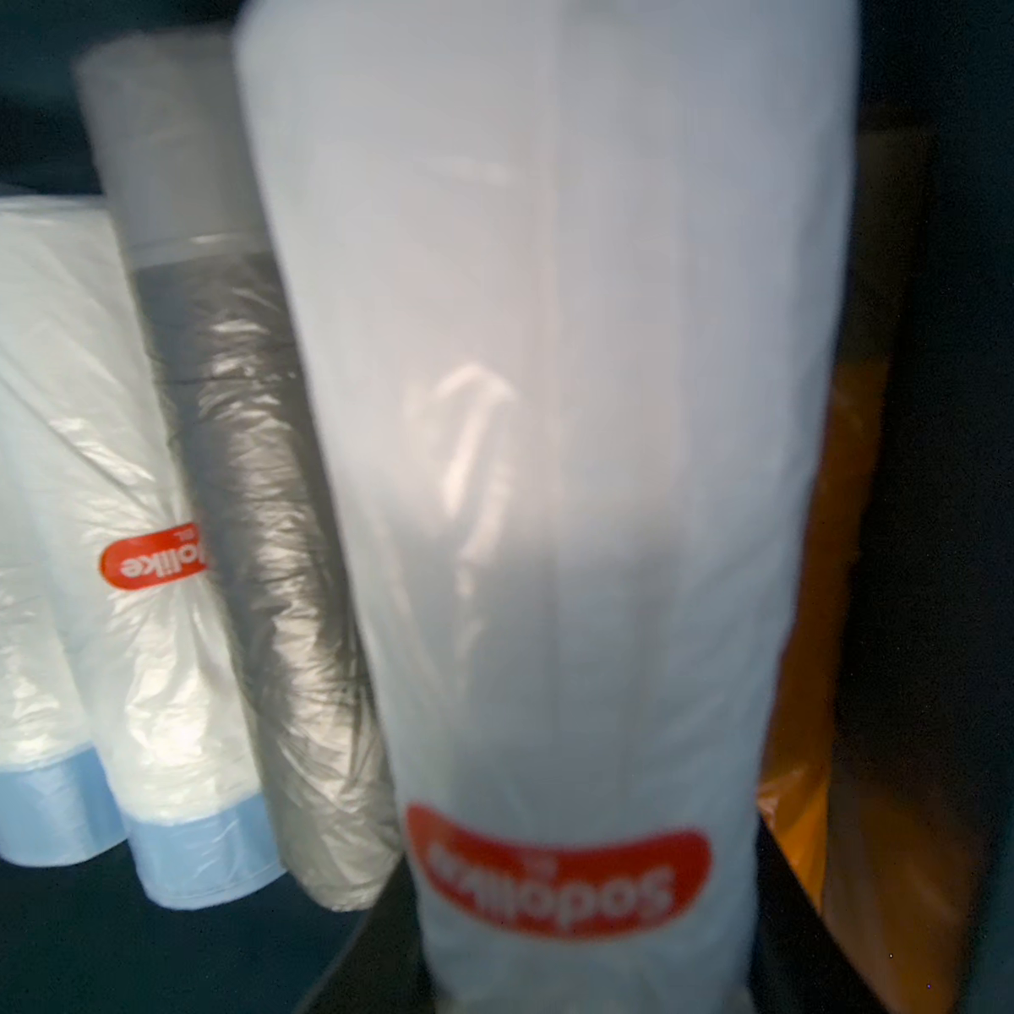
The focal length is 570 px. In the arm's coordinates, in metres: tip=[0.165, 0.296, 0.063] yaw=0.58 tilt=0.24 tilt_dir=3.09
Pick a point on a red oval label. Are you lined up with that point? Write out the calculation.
Red oval label: at (503, 896)
Where the gripper would land: (594, 780)
Gap right in the picture ≈ -0.005 m
Gap up in the picture ≈ 0.022 m (measured parallel to the ground, though from here the point appears below the landing spot)
Picture right, in the arm's axes = (cos(yaw), sin(yaw)) = (cos(0.58), sin(0.58)) = (0.836, 0.548)
Picture up, in the arm's axes = (-sin(yaw), cos(yaw)) = (-0.548, 0.836)
Move = gap right × picture right + gap up × picture up = -0.005 × (0.836, 0.548) + 0.022 × (-0.548, 0.836) = (-0.016, 0.016) m
Goal = tip + move = (0.165, 0.296) + (-0.016, 0.016) = (0.149, 0.312) m
Length of the move = √((-0.016)² + 0.016²) = 0.023 m
Lined up (within 0.02 m)? 0.023 ≥ 0.02, so no
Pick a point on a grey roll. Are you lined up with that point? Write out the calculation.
Grey roll: at (159, 100)
Where the gripper would land: (594, 780)
Gap right in the picture ≈ -0.071 m
Gap up in the picture ≈ 0.103 m
Picture right, in the arm's axes = (cos(yaw), sin(yaw)) = (cos(0.58), sin(0.58)) = (0.836, 0.548)
Picture up, in the arm's axes = (-sin(yaw), cos(yaw)) = (-0.548, 0.836)
Move = gap right × picture right + gap up × picture up = -0.071 × (0.836, 0.548) + 0.103 × (-0.548, 0.836) = (-0.116, 0.047) m
Goal = tip + move = (0.165, 0.296) + (-0.116, 0.047) = (0.049, 0.343) m
Length of the move = √((-0.116)² + 0.047²) = 0.125 m
Lined up (within 0.02 m)? 0.125 ≥ 0.02, so no
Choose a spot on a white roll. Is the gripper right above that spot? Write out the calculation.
White roll: at (29, 272)
Where the gripper would land: (594, 780)
Gap right in the picture ≈ -0.105 m
Gap up in the picture ≈ 0.080 m
Picture right, in the arm's axes = (cos(yaw), sin(yaw)) = (cos(0.58), sin(0.58)) = (0.836, 0.548)
Picture up, in the arm's axes = (-sin(yaw), cos(yaw)) = (-0.548, 0.836)
Move = gap right × picture right + gap up × picture up = -0.105 × (0.836, 0.548) + 0.080 × (-0.548, 0.836) = (-0.132, 0.009) m
Goal = tip + move = (0.165, 0.296) + (-0.132, 0.009) = (0.033, 0.305) m
Length of the move = √((-0.132)² + 0.009²) = 0.132 m
Lined up (within 0.02 m)? 0.132 ≥ 0.02, so no
